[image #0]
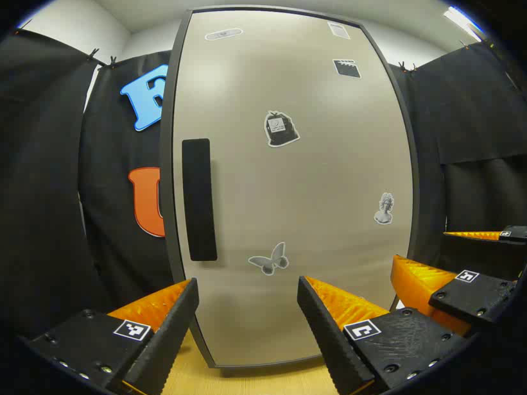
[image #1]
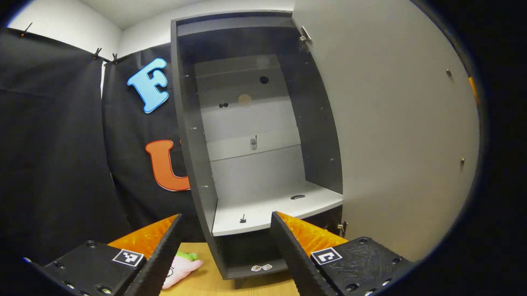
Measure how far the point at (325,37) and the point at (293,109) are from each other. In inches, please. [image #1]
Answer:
13.8 in.
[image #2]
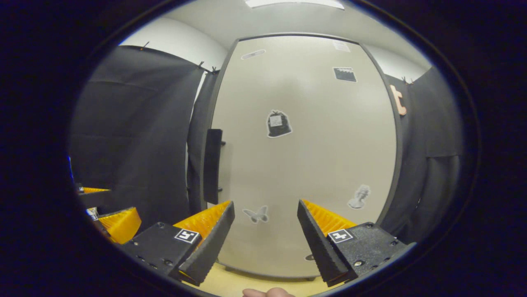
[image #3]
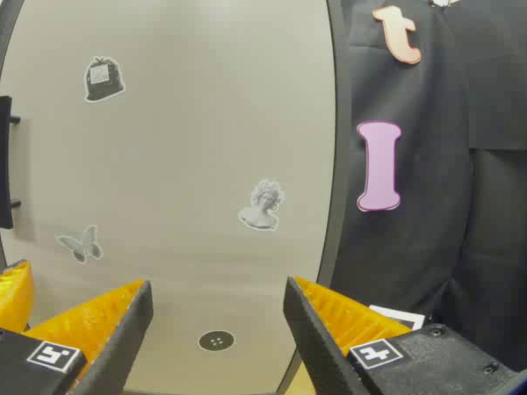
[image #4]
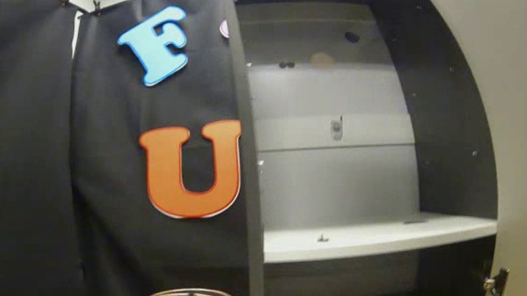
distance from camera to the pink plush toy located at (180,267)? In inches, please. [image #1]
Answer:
16.6 in.
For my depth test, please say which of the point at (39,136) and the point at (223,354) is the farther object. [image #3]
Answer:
The point at (223,354).
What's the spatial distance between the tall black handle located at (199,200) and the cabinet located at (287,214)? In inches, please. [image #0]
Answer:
4.1 in.
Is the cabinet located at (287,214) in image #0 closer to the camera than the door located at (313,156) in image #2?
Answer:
Nope.
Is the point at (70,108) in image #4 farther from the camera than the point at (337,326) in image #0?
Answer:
Yep.
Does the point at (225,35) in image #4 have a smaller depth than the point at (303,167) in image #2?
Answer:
Nope.
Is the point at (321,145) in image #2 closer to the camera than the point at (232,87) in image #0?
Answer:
Yep.
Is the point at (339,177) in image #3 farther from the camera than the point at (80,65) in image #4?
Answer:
Nope.
